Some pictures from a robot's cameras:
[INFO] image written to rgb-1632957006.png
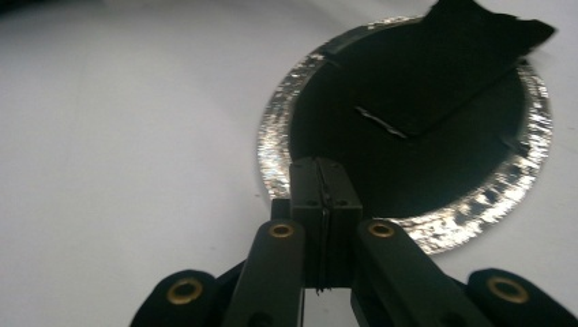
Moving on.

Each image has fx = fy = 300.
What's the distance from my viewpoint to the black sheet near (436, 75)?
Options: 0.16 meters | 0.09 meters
0.16 meters
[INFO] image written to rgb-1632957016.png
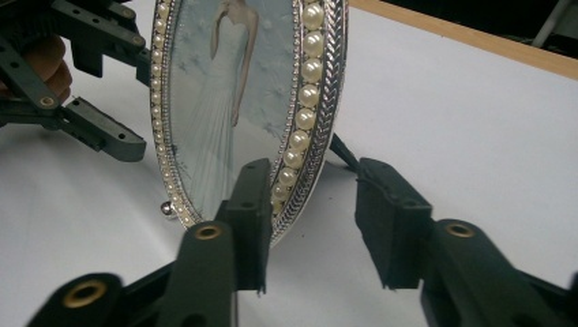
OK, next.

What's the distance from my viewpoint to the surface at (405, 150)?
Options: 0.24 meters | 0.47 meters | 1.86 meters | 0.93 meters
0.24 meters
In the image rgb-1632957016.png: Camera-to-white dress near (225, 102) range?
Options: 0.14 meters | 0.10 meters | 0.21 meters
0.14 meters
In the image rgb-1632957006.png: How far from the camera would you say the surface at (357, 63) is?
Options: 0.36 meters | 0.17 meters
0.17 meters
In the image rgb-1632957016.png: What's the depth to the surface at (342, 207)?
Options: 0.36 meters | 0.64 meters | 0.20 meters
0.20 meters
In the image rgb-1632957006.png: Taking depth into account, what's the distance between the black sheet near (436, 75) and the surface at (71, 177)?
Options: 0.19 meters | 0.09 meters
0.19 meters
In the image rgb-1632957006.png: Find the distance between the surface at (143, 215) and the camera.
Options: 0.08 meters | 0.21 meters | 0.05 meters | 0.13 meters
0.13 meters
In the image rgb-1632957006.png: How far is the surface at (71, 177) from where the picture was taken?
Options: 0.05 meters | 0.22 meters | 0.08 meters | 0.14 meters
0.14 meters
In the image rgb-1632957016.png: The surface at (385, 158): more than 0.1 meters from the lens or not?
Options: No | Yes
Yes
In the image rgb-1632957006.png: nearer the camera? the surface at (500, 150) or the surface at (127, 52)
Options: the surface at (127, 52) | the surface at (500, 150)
the surface at (500, 150)
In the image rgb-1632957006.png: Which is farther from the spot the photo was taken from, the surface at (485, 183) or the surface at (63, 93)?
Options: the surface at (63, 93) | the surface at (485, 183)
the surface at (63, 93)
